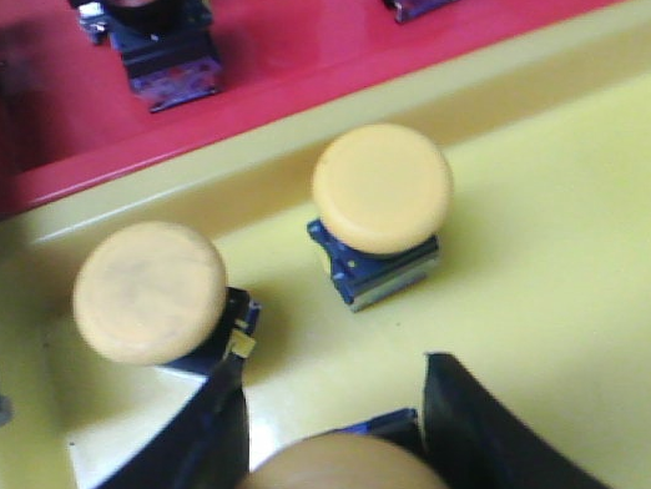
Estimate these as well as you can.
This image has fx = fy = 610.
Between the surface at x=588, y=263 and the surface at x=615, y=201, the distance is 30 millimeters.
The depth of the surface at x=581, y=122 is 256 millimeters.
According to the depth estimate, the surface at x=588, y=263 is 234 millimeters from the camera.
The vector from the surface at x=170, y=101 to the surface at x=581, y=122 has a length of 172 millimeters.
